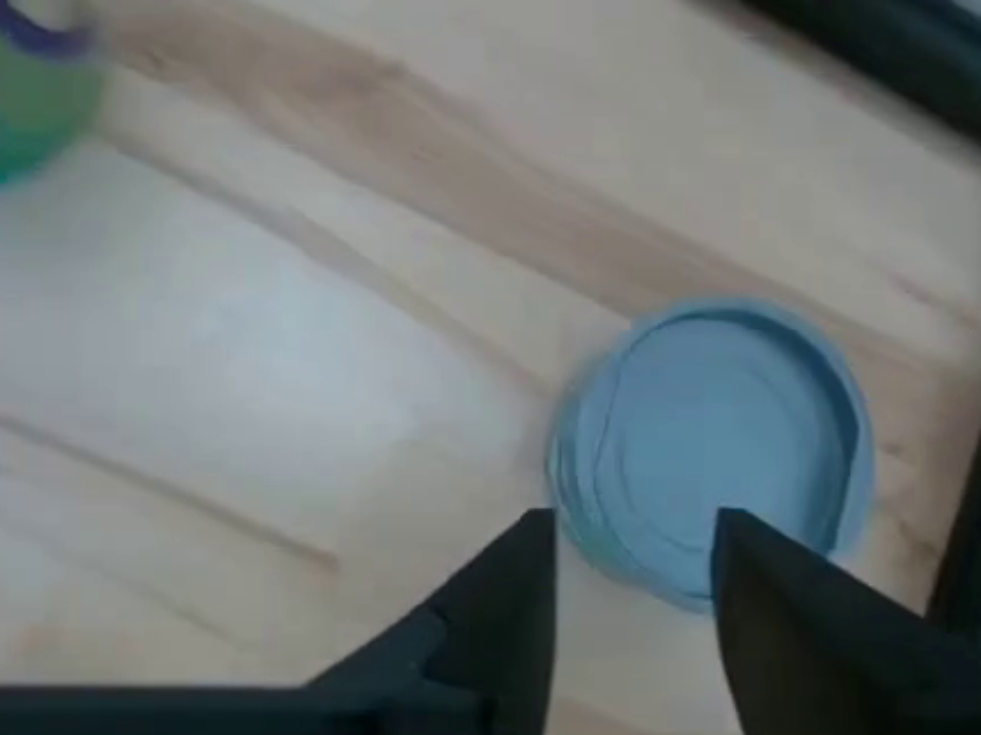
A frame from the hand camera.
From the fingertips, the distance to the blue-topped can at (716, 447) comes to 57mm.
